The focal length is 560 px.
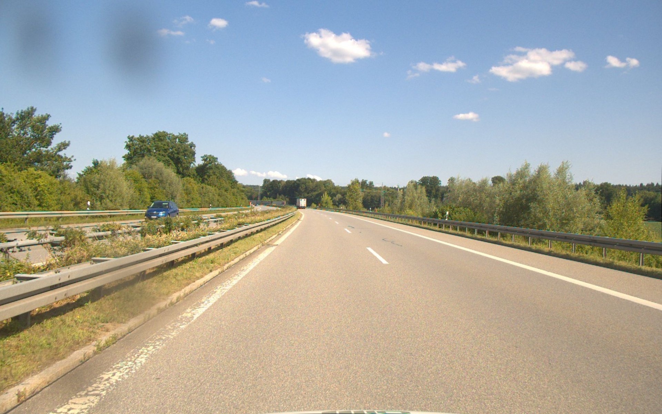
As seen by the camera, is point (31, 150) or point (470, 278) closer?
point (470, 278)

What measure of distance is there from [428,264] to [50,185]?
35.5m

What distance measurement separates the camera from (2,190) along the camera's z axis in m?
37.5

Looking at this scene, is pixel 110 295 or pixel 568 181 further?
pixel 568 181

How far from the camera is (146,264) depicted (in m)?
8.91

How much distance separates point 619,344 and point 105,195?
156 feet

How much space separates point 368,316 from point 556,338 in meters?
2.49

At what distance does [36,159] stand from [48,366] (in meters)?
62.9

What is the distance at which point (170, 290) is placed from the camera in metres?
9.12

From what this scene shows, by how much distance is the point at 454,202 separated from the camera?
57.2 meters

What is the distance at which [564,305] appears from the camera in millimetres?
8858

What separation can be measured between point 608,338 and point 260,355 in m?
4.12

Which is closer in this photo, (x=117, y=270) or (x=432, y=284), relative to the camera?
(x=117, y=270)

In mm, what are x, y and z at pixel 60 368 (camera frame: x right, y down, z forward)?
(-2461, 1406, 4975)

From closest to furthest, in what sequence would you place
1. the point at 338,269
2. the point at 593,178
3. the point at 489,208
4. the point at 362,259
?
the point at 338,269
the point at 362,259
the point at 593,178
the point at 489,208

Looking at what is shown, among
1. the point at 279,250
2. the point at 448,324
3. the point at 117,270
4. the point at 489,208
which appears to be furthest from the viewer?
the point at 489,208

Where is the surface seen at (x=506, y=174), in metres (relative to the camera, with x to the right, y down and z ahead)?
(12.54, -2.03, 41.11)

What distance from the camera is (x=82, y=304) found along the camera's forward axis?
24.4 ft

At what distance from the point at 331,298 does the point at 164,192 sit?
61991 millimetres

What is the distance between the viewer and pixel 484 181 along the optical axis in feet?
169

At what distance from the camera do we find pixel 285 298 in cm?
930

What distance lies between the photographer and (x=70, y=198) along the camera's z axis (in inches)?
1772

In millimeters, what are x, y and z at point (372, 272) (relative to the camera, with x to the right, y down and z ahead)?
(849, 1550, 13129)
